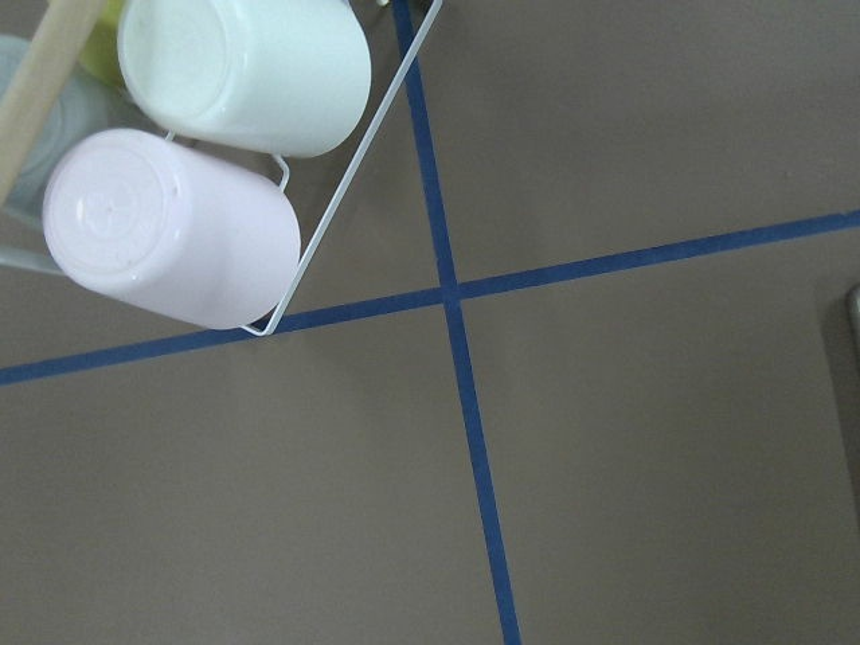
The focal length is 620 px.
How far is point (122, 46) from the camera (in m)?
0.225
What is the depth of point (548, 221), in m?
0.370
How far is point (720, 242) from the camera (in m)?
0.366
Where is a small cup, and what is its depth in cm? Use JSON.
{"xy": [163, 227], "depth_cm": 21.3}
